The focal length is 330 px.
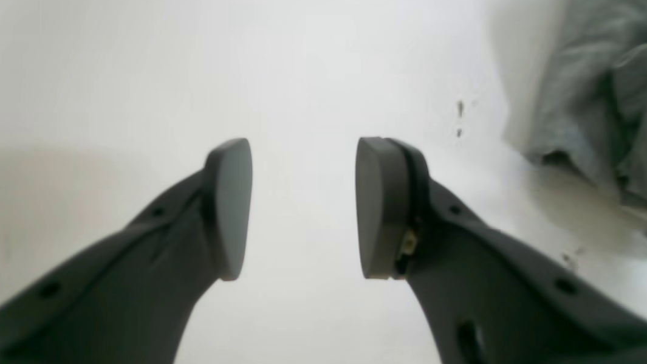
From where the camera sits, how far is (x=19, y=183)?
6.42 inches

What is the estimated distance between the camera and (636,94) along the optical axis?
226mm

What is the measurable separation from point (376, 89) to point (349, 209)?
0.250ft

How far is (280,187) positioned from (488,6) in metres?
0.19

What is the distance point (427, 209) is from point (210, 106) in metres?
0.14

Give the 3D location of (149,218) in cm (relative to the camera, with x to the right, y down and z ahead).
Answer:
(-4.2, 0.9, 7.7)

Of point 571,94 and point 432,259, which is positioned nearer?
point 432,259

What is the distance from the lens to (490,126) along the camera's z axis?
0.22 meters

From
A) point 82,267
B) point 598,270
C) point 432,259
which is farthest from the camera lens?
point 598,270

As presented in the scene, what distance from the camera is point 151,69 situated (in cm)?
18.0

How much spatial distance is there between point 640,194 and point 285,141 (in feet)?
0.79

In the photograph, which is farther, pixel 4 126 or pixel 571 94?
pixel 571 94

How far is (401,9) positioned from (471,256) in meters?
0.19

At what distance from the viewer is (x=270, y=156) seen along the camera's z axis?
190 millimetres

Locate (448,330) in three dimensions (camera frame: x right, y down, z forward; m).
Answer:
(0.029, 0.035, 0.079)

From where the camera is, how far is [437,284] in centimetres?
8.2

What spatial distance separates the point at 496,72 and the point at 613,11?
0.11 meters

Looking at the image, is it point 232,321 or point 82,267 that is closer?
point 82,267

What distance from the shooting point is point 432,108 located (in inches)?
8.31

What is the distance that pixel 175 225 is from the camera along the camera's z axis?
7.6 cm

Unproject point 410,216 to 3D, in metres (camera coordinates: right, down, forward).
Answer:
(0.022, 0.009, 0.083)

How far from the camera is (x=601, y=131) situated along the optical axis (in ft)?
0.77

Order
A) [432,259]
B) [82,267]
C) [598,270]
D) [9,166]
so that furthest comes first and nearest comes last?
[598,270] > [9,166] > [432,259] > [82,267]
